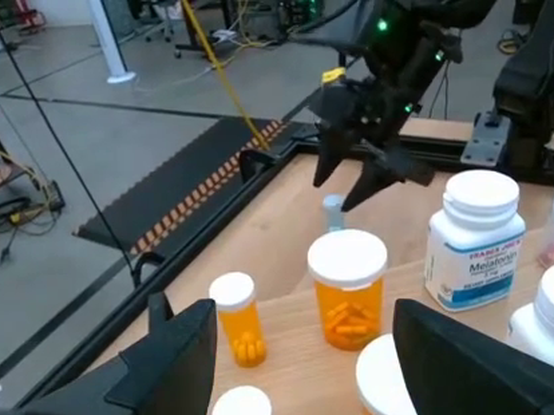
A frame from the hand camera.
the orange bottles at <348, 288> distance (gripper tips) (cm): 13
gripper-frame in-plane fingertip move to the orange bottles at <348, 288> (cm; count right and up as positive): 4, -5
